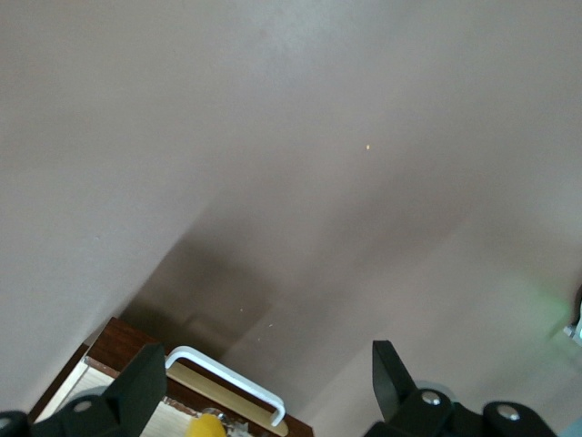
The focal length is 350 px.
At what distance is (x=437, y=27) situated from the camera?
0.454 meters

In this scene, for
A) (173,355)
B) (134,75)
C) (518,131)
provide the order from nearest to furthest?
1. (173,355)
2. (134,75)
3. (518,131)

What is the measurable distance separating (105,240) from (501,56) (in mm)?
608

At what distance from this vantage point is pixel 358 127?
485mm

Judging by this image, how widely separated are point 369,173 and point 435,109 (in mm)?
124

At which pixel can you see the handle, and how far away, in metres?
(228, 377), 0.422 metres

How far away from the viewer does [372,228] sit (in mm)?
534

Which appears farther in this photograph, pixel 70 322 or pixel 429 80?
pixel 70 322

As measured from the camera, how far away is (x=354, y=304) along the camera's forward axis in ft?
1.883

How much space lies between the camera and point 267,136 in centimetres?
47.9

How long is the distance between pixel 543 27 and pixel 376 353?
1.764 feet

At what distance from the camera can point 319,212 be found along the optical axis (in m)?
0.519

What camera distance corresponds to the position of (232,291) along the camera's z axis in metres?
0.546

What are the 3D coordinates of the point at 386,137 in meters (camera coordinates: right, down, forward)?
(0.131, -0.116, 0.493)

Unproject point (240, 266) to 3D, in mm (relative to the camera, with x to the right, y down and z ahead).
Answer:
(-80, 70, 534)

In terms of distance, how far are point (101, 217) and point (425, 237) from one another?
480 mm

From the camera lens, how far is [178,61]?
0.441 metres

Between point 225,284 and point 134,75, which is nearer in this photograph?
point 134,75
